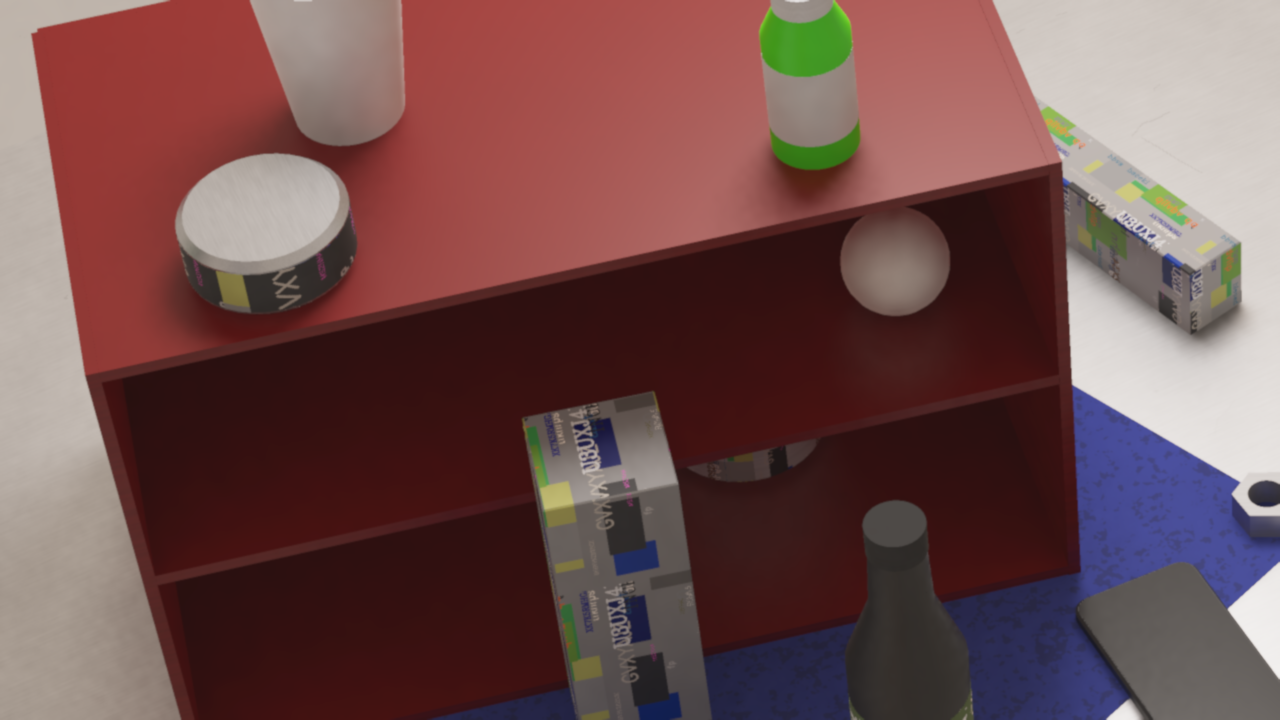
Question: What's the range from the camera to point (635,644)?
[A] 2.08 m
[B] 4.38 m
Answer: A

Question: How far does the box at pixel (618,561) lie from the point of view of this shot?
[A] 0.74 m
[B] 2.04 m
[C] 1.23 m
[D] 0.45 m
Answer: B

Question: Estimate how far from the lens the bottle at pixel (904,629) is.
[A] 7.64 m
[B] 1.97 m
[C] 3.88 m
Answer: B

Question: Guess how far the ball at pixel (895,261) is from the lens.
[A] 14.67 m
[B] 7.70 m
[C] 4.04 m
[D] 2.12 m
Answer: D

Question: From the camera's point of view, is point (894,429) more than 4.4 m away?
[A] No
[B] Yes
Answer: A

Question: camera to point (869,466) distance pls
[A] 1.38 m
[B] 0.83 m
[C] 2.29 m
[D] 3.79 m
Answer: C

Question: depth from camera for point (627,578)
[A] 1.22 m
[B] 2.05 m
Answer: B

